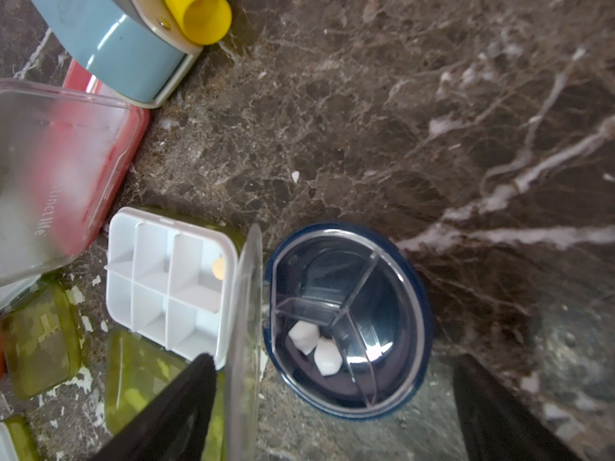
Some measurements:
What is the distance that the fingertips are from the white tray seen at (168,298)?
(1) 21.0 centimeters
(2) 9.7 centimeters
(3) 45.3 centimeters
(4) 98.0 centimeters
2
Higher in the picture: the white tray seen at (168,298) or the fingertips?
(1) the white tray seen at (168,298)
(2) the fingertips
1
